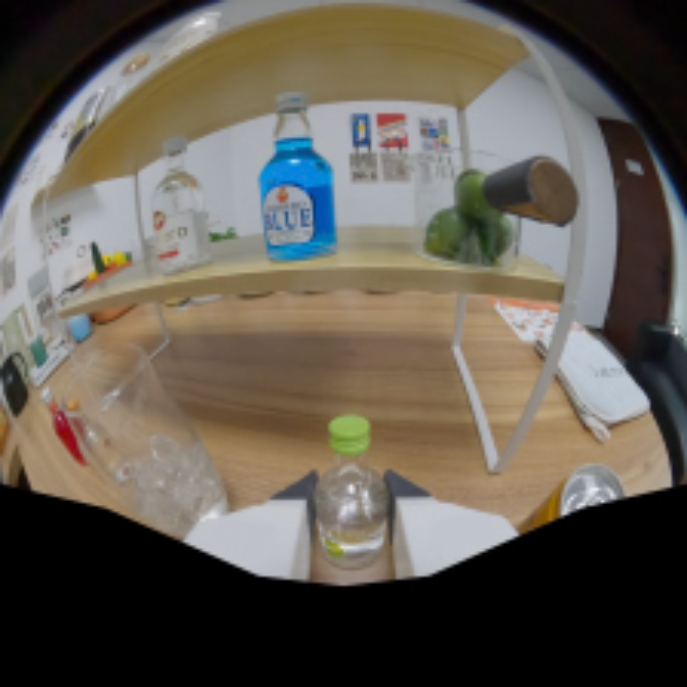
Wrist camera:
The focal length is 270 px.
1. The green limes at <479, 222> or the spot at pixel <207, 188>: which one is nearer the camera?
The nearer to the camera, of the green limes at <479, 222> and the spot at pixel <207, 188>, is the green limes at <479, 222>.
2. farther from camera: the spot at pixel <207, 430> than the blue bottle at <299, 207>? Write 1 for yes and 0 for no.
1
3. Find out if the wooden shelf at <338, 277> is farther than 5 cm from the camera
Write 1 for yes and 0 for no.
1
